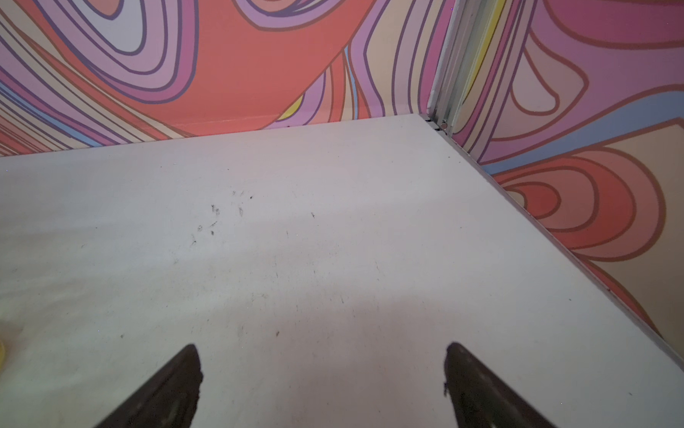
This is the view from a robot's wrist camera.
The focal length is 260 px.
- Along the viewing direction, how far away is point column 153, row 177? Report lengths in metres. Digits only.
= 0.285
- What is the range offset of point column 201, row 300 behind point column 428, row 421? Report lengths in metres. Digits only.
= 0.037
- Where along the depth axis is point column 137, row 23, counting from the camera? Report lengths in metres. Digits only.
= 0.289
